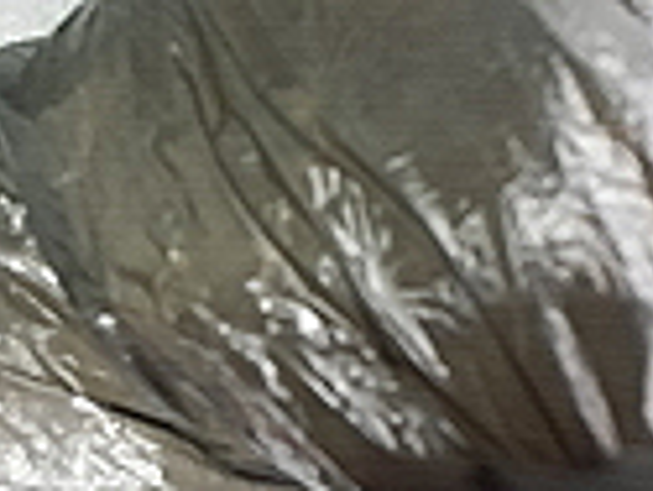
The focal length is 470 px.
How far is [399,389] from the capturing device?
0.127 meters

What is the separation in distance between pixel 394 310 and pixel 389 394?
2.3 cm

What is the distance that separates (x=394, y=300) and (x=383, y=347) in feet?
0.043

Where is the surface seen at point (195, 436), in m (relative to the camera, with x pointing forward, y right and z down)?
(0.151, -0.041, 0.060)

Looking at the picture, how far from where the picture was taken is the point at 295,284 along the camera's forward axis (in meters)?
0.131

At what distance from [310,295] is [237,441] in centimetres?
5.3

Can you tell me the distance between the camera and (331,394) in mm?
131

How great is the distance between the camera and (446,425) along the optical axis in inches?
4.96

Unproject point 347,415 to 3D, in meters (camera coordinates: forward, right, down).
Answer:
(0.131, 0.006, 0.047)

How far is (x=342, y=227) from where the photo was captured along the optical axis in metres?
0.128

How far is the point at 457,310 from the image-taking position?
12.2cm

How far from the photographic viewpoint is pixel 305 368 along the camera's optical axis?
0.432ft

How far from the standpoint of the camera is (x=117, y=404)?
15.5 cm

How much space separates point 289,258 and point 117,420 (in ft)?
0.271
